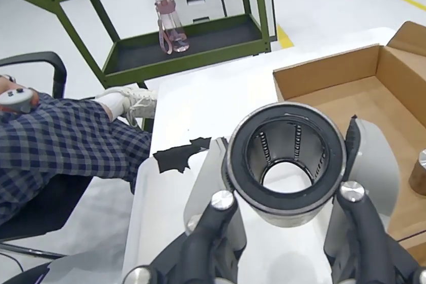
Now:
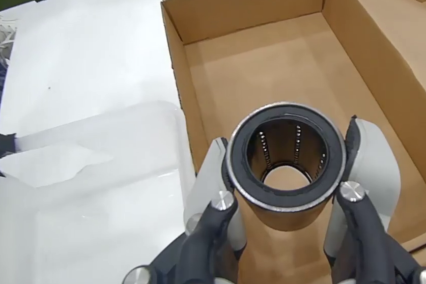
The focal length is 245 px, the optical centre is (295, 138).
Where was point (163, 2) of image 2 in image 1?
[274, 73]
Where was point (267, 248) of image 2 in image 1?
hidden
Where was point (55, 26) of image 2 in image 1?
[186, 93]
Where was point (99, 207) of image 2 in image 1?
hidden
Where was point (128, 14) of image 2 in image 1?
[237, 84]
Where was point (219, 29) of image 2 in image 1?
[305, 90]
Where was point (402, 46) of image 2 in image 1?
out of view
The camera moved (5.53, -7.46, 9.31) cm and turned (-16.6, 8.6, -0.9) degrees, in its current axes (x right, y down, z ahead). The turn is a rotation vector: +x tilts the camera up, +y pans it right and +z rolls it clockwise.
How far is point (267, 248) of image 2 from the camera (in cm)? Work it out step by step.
Match in image 1: hidden, so can't triangulate
Depth by eye ≈ 22.1 cm
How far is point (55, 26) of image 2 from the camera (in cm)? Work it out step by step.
Match in image 1: (186, 93)
Lens distortion: too large to triangulate
Depth by eye ≈ 34.5 cm
